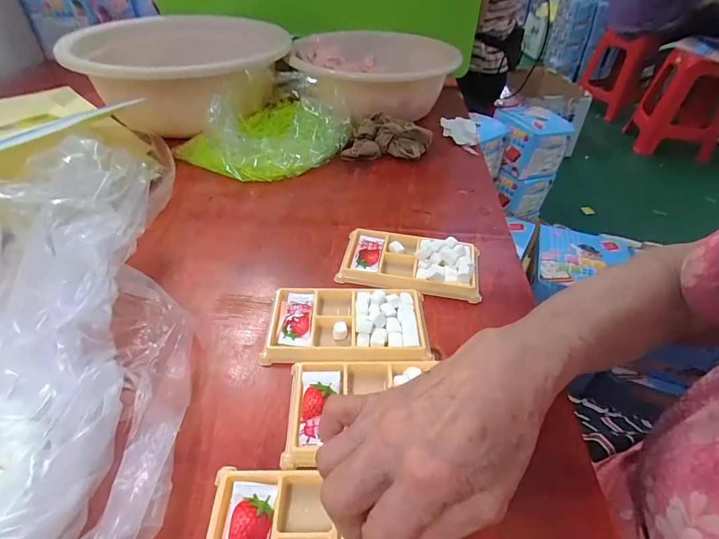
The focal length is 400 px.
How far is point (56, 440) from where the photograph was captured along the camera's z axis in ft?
0.745

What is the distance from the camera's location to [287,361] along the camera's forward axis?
0.321 meters

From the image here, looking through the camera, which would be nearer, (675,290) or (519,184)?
(675,290)

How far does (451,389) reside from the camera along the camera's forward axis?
20.4 centimetres

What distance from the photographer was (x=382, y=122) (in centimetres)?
58.0

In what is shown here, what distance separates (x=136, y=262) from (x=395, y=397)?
1.039 ft

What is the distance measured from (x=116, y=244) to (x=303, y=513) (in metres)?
0.283

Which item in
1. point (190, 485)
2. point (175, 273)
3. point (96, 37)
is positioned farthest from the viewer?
point (96, 37)

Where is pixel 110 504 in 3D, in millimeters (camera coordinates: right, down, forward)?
(-132, 125, 213)

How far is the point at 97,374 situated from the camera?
266 millimetres

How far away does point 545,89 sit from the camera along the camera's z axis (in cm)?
190.9

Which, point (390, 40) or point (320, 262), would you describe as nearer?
point (320, 262)

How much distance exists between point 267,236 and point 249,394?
195 mm

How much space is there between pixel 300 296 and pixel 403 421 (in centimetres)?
19.4

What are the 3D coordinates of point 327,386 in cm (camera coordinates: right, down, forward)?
(-2.4, 8.6, 29.4)

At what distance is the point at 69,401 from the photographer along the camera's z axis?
246mm

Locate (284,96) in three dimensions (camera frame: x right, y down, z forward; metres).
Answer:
(-0.115, -0.266, 0.618)

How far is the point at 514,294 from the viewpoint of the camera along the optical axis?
0.386 m

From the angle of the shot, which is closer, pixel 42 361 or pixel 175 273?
pixel 42 361

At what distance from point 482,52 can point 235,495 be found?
4.265 feet

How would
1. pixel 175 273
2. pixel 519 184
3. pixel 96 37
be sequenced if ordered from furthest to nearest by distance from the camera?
pixel 519 184 > pixel 96 37 > pixel 175 273

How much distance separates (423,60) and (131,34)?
1.629ft

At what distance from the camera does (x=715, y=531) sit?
0.233 m
